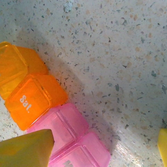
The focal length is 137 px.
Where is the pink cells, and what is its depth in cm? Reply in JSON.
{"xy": [71, 135], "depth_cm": 9.1}
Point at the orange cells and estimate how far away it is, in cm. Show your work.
Pixel: (29, 99)
Endpoints: (22, 80), (44, 113)
Apparent size = sqrt((44 - 22)**2 + (113 - 80)**2) = 40 px
Actual size ~ 2.8 cm
Depth = focal length * actual size / apparent size = 137 * 2.8 / 40 = 9.6 cm
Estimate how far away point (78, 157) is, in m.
0.091
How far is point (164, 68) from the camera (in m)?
0.088
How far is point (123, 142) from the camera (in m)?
0.102
